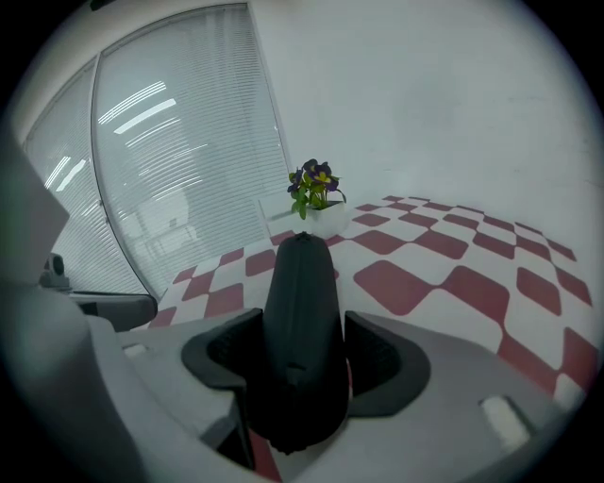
the spot at (239, 328) or the spot at (336, 118) nearer to camera -> The spot at (239, 328)
In terms of depth, which comes first from the camera: the spot at (394, 308) or the spot at (319, 160)? -> The spot at (394, 308)
What depth would a depth sensor at the camera report for the spot at (223, 156) in m? Round it. -> Around 0.59 m
Estimate, in the real 3D scene, the distance from the spot at (336, 118) to the spot at (222, 145). (Unit: m) Round it. -> Around 0.58 m
Compute the depth of the spot at (325, 181) in camera coordinates. (Unit: m) Round it. -> Around 0.24 m
What distance is there between the spot at (325, 181) and the spot at (223, 156) in m? Round it. -> Around 0.64 m
Determine the distance from the spot at (239, 328) to the spot at (394, 308). (Unit: m) Round it. -> Around 0.14 m
Please report the distance between the lens and the spot at (222, 145). (Unit: m) Round it. -> Around 0.57 m
